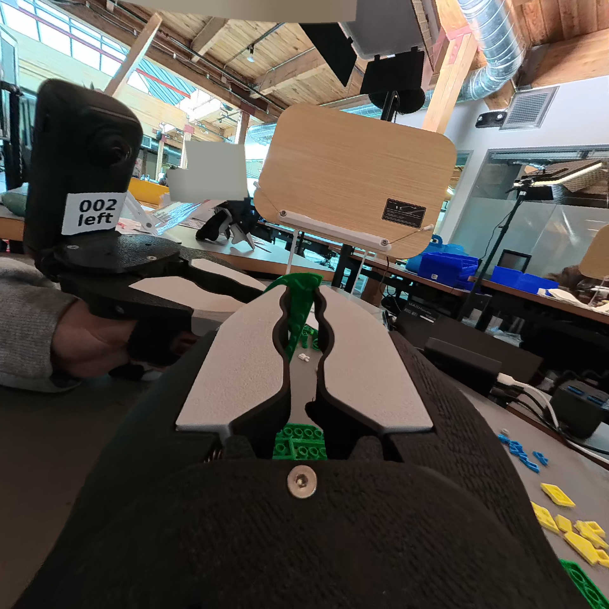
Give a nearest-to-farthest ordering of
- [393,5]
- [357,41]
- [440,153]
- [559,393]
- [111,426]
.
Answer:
[111,426], [559,393], [440,153], [393,5], [357,41]

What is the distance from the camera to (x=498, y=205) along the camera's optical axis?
327.6 cm

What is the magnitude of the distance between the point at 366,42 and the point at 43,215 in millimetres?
844

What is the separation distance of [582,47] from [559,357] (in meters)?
3.539

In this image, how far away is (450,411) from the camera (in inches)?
2.65

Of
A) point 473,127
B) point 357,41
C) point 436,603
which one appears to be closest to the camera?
point 436,603

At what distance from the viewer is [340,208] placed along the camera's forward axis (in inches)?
18.67

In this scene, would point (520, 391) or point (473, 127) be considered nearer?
point (520, 391)

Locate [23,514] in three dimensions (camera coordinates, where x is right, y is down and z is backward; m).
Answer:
(-0.129, 0.096, -0.117)

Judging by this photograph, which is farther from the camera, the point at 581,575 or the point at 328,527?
the point at 581,575

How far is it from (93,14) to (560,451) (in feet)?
22.485

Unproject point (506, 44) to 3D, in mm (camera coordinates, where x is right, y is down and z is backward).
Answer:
(1630, -2101, -2066)

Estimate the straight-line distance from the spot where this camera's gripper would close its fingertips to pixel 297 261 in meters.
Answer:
0.668

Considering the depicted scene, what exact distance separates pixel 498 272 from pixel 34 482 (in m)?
2.043

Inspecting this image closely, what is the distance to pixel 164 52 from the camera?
4.662 metres

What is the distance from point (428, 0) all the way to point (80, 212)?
75.7 centimetres

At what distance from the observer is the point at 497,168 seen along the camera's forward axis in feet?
10.937

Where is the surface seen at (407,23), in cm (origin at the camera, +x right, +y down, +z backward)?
(22.4, -61.2, -55.6)

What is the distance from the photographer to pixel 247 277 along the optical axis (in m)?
0.185

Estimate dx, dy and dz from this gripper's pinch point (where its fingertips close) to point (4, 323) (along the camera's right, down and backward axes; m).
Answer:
(-0.183, 0.019, -0.012)

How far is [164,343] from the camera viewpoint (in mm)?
150

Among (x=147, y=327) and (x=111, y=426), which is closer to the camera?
(x=147, y=327)

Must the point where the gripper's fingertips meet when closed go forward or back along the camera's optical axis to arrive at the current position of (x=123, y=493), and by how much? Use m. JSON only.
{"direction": "back", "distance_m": 0.093}

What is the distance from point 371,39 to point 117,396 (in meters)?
0.900

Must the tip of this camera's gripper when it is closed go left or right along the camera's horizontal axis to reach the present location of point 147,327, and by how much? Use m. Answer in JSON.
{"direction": "left", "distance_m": 0.089}

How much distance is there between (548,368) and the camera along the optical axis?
4.428 ft

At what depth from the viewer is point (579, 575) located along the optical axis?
0.512 feet
